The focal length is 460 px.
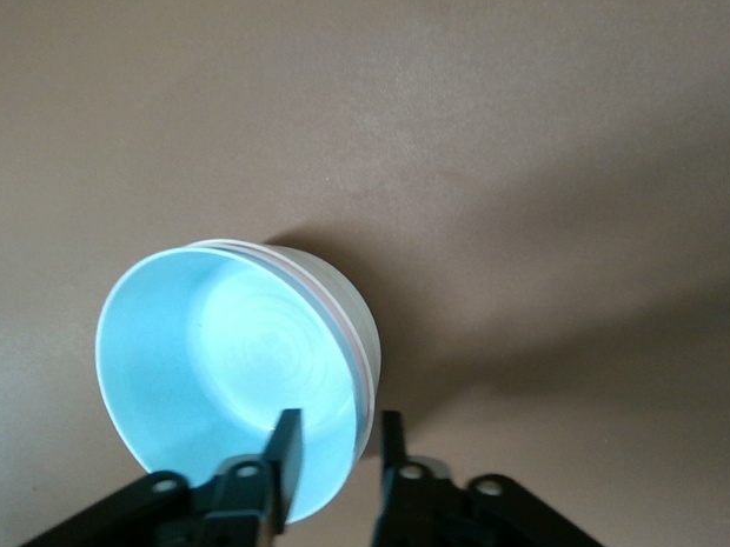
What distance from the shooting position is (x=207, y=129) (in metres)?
0.23

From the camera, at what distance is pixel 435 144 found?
0.19 metres

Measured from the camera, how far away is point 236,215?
0.23 meters

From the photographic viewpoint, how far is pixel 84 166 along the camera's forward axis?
0.849 ft

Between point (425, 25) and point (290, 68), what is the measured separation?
2.51 inches

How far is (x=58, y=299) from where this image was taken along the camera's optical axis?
28.8 centimetres

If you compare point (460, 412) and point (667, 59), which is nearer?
point (667, 59)

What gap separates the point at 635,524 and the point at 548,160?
0.16 meters

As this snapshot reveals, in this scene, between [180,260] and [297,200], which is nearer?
[180,260]

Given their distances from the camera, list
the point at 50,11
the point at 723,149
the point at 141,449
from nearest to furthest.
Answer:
the point at 723,149, the point at 141,449, the point at 50,11

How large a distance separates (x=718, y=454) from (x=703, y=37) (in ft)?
0.52

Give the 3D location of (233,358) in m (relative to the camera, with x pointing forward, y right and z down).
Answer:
(0.227, -0.065, 0.042)

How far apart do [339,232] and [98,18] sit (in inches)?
6.77

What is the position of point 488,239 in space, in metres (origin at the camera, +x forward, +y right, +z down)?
(0.192, 0.052, -0.014)

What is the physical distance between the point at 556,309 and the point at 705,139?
0.08 meters

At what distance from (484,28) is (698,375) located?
16.0cm

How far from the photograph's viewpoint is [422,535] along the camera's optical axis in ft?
0.29

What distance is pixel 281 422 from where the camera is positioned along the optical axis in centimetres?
14.8

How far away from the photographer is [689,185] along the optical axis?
0.536 feet

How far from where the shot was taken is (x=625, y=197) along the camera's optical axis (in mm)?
171

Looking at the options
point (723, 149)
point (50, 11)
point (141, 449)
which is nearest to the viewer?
point (723, 149)

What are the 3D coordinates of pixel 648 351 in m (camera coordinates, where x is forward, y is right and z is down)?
(0.179, 0.113, 0.031)

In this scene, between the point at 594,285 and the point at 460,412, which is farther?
the point at 460,412
